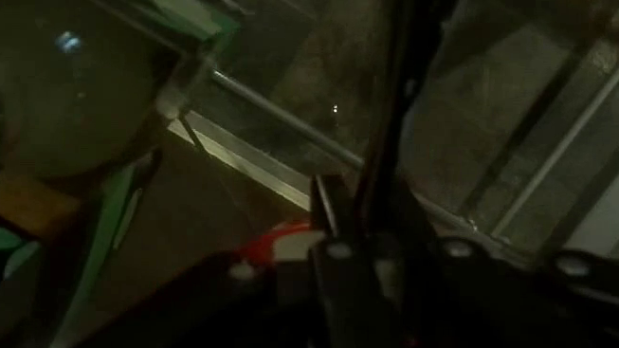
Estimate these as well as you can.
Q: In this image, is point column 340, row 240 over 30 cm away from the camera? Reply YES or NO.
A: NO
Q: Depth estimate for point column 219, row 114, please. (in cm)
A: The depth is 105.6 cm.
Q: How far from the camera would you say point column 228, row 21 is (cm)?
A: Somewhere near 20.7 cm.
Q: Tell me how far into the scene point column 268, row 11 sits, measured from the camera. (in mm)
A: The depth is 1001 mm.
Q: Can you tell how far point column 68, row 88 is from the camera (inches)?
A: It's 5.6 in away.
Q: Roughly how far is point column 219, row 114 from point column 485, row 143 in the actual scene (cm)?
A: Roughly 39.4 cm in a straight line.
